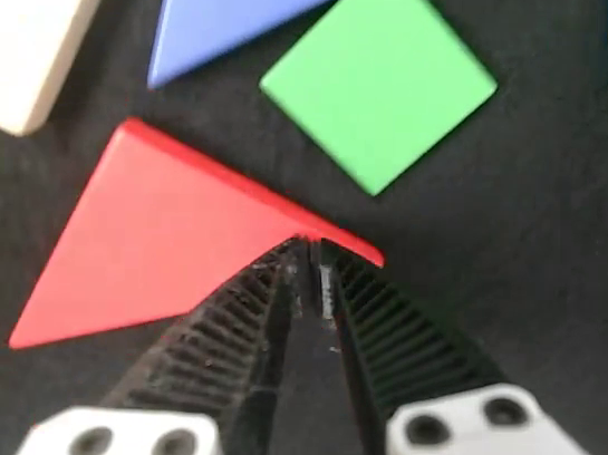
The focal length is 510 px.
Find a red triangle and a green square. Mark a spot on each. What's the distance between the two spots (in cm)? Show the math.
Red triangle: at (167, 223), depth ≈ 11.4 cm
Green square: at (380, 80), depth ≈ 10.1 cm
Gap in the image plane ≈ 5.6 cm
Depth gap = 11.4 - 10.1 = 1.3 cm
Distance = sqrt(gap in the image plane^2 + depth gap^2) = sqrt(5.6^2 + 1.3^2) = 5.7 cm
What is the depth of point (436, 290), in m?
0.13
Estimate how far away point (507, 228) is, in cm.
12.5
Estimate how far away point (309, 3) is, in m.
0.10
